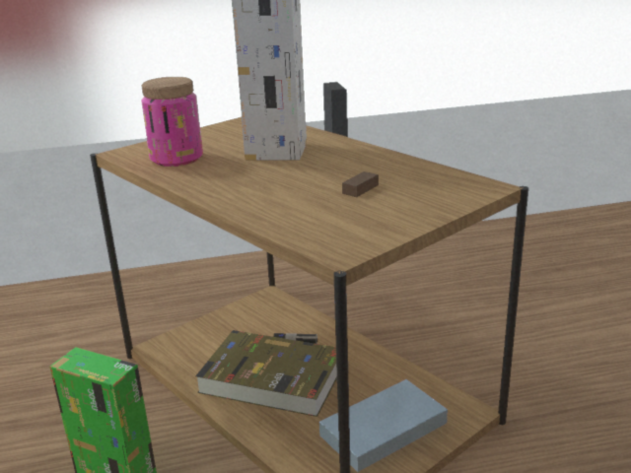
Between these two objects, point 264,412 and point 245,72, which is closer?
point 245,72

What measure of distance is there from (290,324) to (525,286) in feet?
1.388

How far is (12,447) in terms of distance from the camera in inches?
35.29

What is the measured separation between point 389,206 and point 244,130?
0.237 metres

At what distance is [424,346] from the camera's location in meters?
1.065

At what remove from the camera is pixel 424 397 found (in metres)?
0.896

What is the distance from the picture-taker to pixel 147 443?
2.631 feet

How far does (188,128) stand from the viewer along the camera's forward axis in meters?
0.858

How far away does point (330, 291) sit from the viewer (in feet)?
4.030

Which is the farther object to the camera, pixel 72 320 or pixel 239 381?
pixel 72 320

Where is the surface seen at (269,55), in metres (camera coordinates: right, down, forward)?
(-0.054, -0.213, 0.826)

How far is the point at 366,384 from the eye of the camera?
3.154 feet

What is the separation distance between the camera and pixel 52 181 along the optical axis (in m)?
4.253

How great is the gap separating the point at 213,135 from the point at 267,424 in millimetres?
402

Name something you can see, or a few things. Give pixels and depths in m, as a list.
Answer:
- block (360, 184): 0.758 m
- jar (172, 120): 0.844 m

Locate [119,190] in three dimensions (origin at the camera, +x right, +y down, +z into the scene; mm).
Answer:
(-1135, -266, 4074)

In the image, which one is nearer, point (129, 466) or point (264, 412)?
point (129, 466)

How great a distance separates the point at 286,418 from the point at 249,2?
1.685 feet
